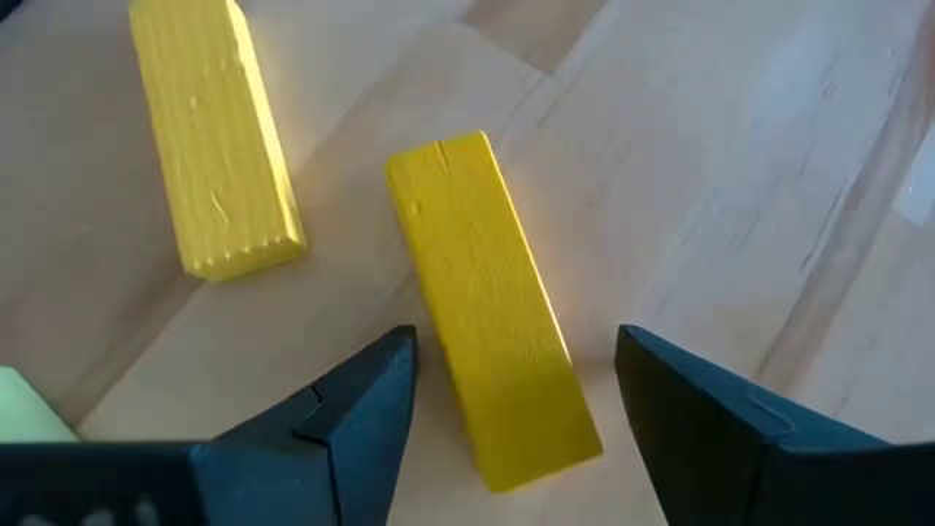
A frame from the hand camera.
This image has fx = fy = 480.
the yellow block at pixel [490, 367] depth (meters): 0.094
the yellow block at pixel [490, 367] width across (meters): 0.024
